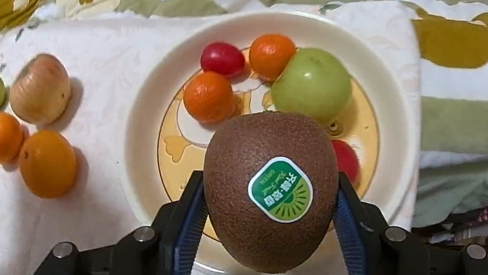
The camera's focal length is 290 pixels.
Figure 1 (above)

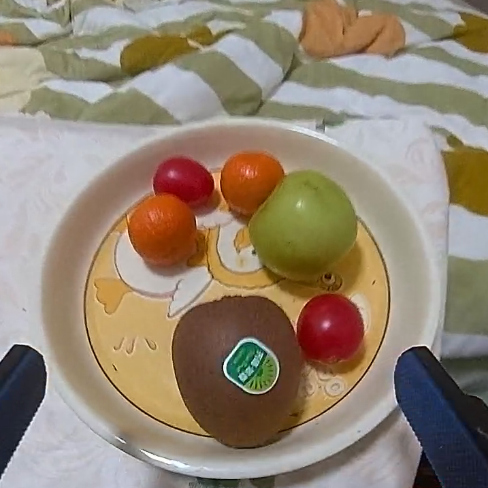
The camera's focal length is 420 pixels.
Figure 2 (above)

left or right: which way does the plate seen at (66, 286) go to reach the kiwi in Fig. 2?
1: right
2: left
1
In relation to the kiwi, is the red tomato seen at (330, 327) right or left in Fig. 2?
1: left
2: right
2
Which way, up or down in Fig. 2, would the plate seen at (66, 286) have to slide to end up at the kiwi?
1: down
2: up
1
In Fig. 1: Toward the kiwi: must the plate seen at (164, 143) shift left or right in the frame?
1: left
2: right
2
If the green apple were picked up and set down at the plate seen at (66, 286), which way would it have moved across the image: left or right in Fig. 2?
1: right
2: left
2
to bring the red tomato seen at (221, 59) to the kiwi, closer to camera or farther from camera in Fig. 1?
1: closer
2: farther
1
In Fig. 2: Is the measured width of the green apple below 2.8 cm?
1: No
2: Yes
1
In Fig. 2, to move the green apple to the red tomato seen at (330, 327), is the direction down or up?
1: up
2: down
2
